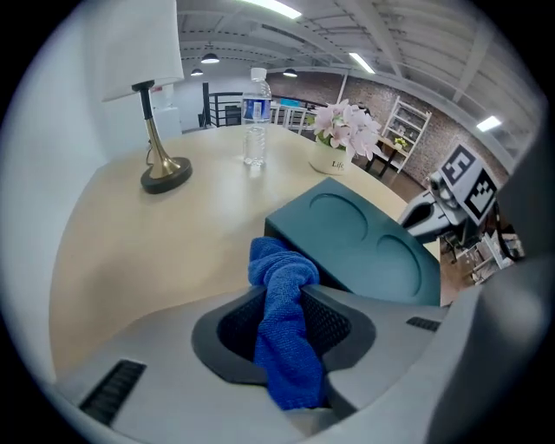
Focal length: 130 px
Tell me the distance from the viewpoint to the blue cloth at (x=282, y=270). Answer in centimeters. Answer: 10.3 centimetres
Based on this photo, what's the distance between the surface at (x=204, y=229) and the surface at (x=217, y=128) (centimeters)? Answer: 62.8 centimetres
Which object lies further away from the lens, the surface at (x=263, y=137) or the surface at (x=330, y=268)? Answer: The surface at (x=263, y=137)
Please report the distance between the lens and the surface at (x=298, y=185). Answer in centimeters. Answer: 30.6 centimetres
the depth at the surface at (x=231, y=149) (centimeters)? Answer: 39.3 centimetres
Tell me how far into the scene the surface at (x=204, y=229) sits, measured from the camera. Answer in centimeters. Answer: 19.3 centimetres
How far into the scene is the surface at (x=217, y=128), counting from the camera (centimeters)? Answer: 55.2 centimetres
How far is the surface at (x=259, y=310) from where the picture was taken (centimeters)? Answer: 8.8 centimetres
